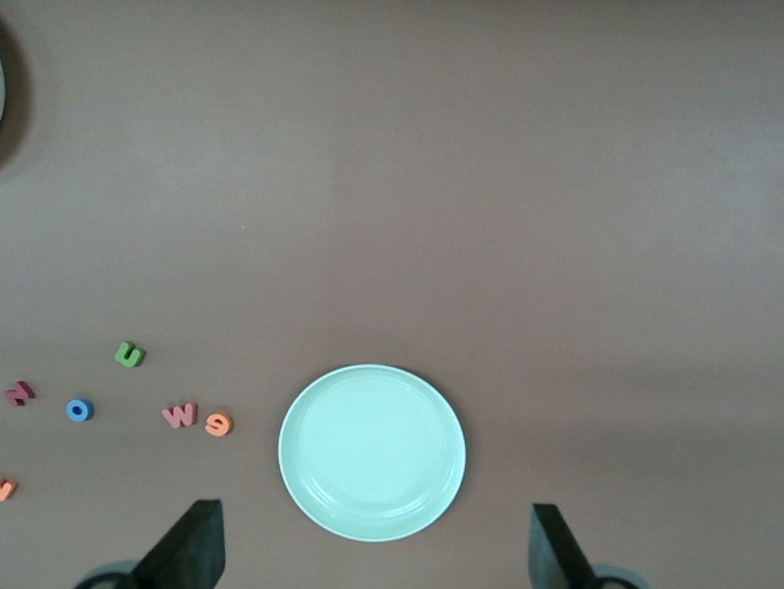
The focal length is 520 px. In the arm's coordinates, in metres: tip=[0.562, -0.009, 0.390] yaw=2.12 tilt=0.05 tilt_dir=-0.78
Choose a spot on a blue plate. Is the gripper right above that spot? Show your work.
Blue plate: at (372, 448)
Going straight down, the gripper lands at: (421, 334)
Offset right in the picture ≈ -0.054 m
Offset up in the picture ≈ -0.125 m
Picture right, in the arm's axes = (cos(yaw), sin(yaw)) = (cos(2.12), sin(2.12)) = (-0.522, 0.853)
Picture up, in the arm's axes = (-sin(yaw), cos(yaw)) = (-0.853, -0.522)
Move = offset right * picture right + offset up * picture up = -0.054 * (-0.522, 0.853) + (-0.125) * (-0.853, -0.522) = (0.135, 0.019) m
Target = tip + move = (0.562, -0.009) + (0.135, 0.019) = (0.697, 0.010) m
Length of the move = sqrt(0.135^2 + 0.019^2) = 0.136 m
Lined up (within 0.02 m)? 0.136 >= 0.02, so no
